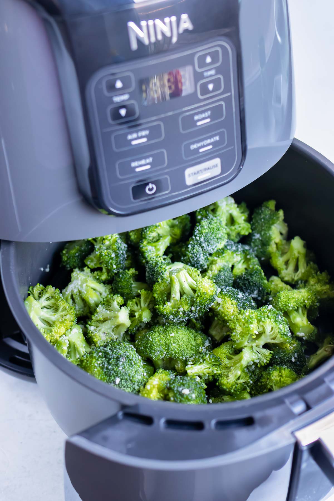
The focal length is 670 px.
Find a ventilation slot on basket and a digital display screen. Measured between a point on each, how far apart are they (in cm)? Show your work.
Ventilation slot on basket: pixel (184, 425), depth ~ 40.8 cm
Digital display screen: pixel (167, 85), depth ~ 40.6 cm
Difference across the image ~ 20.6 cm
Depth difference = 40.8 - 40.6 = 0.2 cm
Total distance = sqrt(difference across the image**2 + depth difference**2) = sqrt(20.6**2 + 0.2**2) = 20.6 cm
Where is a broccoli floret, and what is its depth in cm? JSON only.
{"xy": [171, 346], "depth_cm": 53.7}
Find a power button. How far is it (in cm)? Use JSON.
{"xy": [151, 188], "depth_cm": 43.6}
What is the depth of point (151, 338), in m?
0.54
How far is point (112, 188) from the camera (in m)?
0.42
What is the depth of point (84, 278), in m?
0.58
